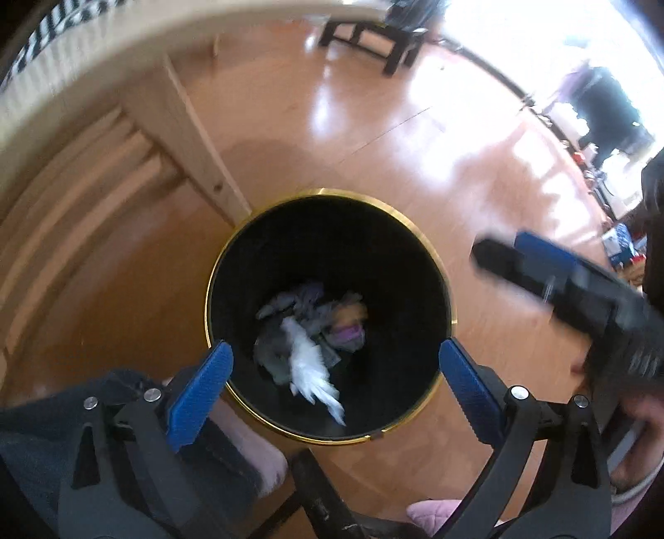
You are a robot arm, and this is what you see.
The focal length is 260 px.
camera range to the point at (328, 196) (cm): 26.6
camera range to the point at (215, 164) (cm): 24.0
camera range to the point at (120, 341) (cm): 37.4
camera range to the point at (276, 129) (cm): 64.0
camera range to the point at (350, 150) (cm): 67.1
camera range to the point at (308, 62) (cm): 84.8
